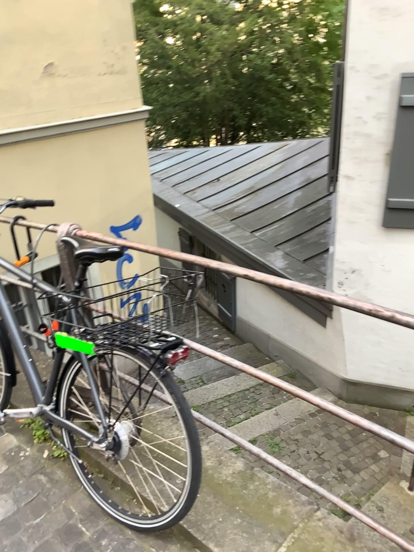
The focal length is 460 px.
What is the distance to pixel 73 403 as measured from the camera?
7.02 ft

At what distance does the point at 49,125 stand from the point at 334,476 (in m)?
3.89

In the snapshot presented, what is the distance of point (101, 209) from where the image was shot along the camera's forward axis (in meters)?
4.71

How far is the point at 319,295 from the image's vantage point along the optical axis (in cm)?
110

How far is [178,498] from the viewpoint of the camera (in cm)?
169

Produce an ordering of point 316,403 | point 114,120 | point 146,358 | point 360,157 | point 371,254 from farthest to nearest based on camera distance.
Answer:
1. point 114,120
2. point 371,254
3. point 360,157
4. point 146,358
5. point 316,403

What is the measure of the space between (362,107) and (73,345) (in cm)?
311

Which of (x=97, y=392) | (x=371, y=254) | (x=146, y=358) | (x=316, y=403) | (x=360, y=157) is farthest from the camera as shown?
(x=371, y=254)

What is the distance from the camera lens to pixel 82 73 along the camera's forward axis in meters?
4.14

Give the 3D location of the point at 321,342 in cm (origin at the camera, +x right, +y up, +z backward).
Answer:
(122, -74, -493)

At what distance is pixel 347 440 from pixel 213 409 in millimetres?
1321

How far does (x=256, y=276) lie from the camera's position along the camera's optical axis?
1.26 meters

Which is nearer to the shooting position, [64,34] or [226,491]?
[226,491]

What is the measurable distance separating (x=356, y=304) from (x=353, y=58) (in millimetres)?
3027

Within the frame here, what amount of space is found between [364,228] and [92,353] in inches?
120

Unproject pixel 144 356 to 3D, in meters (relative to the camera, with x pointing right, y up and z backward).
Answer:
(-0.21, -0.27, -1.54)

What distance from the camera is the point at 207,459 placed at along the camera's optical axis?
6.27 ft

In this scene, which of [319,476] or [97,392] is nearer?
[97,392]

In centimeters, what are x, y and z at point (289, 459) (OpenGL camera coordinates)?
(71, -162, -401)

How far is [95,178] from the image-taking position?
4559 mm

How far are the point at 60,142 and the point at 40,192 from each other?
1.60 feet

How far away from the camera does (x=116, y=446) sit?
5.53ft
